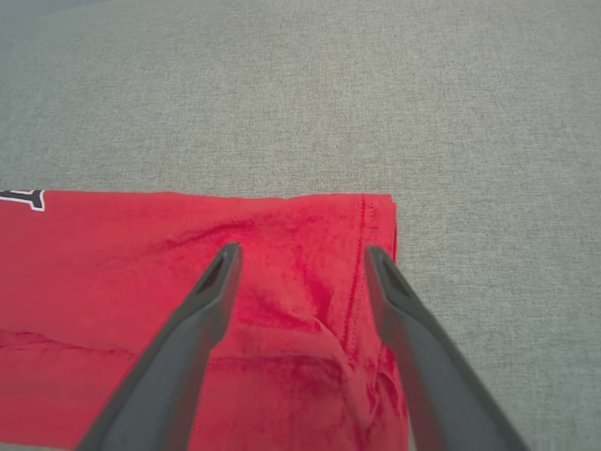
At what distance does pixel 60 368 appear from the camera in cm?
15.8

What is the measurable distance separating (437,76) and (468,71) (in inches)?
0.85

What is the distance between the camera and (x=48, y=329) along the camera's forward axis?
0.537 feet

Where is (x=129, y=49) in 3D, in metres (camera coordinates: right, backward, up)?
(-0.146, -0.252, 0.151)

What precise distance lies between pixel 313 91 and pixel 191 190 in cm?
11.0

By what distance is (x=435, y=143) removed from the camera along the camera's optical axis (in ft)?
0.63

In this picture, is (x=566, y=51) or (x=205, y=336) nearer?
(x=205, y=336)

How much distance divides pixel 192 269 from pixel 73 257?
7.6cm

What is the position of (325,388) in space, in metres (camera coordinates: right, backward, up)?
(0.011, -0.145, -0.077)

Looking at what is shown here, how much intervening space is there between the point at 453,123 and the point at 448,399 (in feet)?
0.60

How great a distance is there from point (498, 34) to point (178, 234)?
26.6 cm

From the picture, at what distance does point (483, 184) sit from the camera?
0.18 metres

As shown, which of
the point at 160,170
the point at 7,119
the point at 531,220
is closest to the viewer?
the point at 531,220

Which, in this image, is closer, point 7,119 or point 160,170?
point 160,170

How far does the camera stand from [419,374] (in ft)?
0.22

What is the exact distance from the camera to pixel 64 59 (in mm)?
259

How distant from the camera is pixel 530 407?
0.14m

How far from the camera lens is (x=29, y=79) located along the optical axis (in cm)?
25.5

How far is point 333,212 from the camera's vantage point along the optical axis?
0.17 m

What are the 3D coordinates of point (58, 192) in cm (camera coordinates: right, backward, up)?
(-16.1, -19.5, 2.2)

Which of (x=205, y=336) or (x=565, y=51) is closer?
(x=205, y=336)

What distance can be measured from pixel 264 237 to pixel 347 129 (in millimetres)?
90

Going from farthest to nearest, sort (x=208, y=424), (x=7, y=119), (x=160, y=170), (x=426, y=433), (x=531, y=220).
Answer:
(x=7, y=119)
(x=160, y=170)
(x=531, y=220)
(x=208, y=424)
(x=426, y=433)
